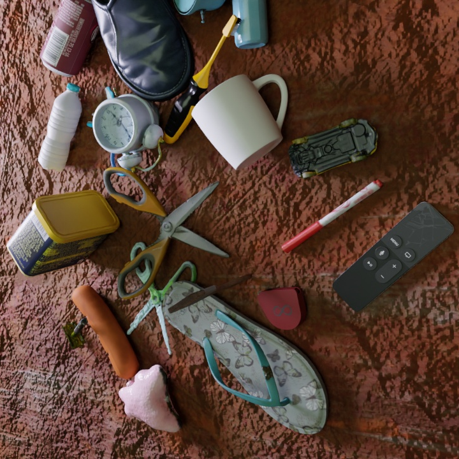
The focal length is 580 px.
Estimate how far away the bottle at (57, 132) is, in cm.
90.5
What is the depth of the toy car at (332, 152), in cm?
66.9
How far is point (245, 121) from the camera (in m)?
0.665
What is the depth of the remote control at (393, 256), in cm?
65.7
